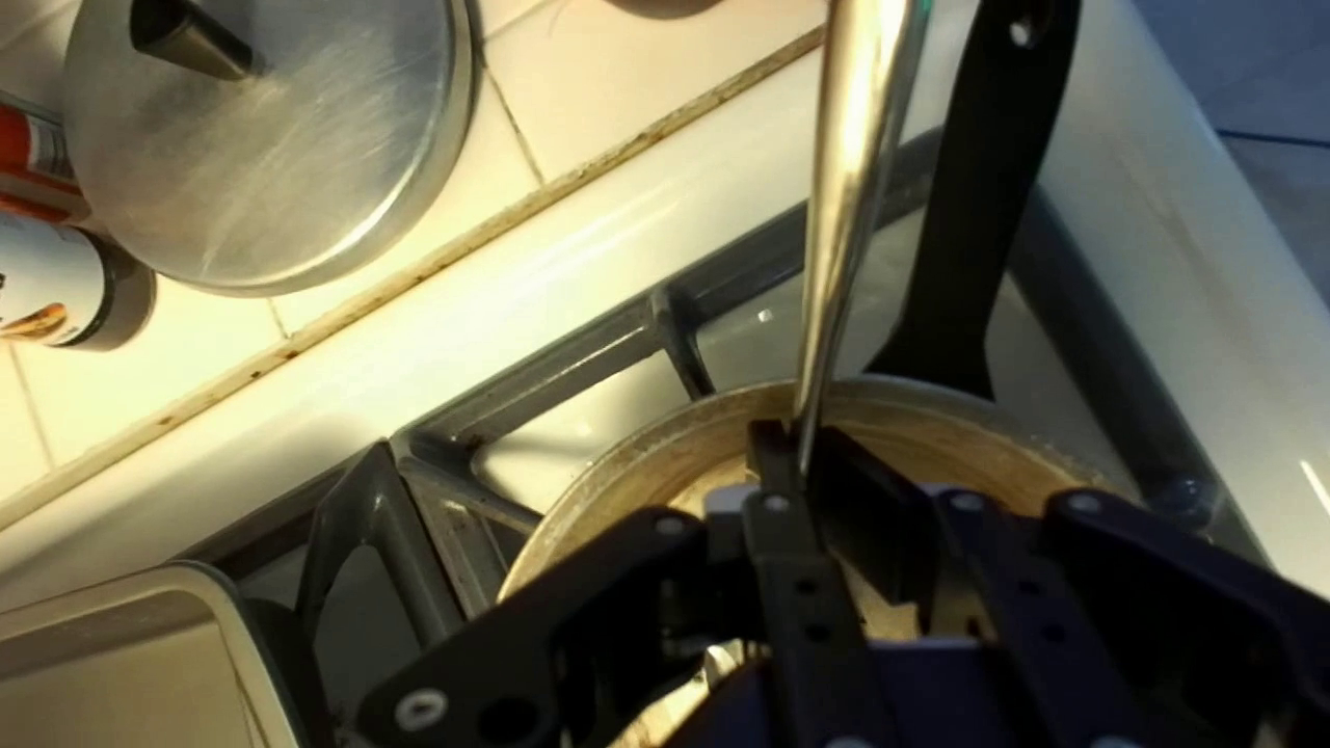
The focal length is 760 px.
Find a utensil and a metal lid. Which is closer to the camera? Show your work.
Utensil: at (845, 177), depth ≈ 11.5 cm
Metal lid: at (302, 147), depth ≈ 26.1 cm
Comparison: 11.5 < 26.1
Closer: utensil
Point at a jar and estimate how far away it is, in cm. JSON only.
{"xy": [57, 286], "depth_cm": 26.3}
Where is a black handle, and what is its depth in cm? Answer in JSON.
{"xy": [966, 219], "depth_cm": 16.7}
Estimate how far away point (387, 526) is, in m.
0.270
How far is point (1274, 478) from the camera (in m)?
0.218
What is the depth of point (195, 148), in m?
0.269
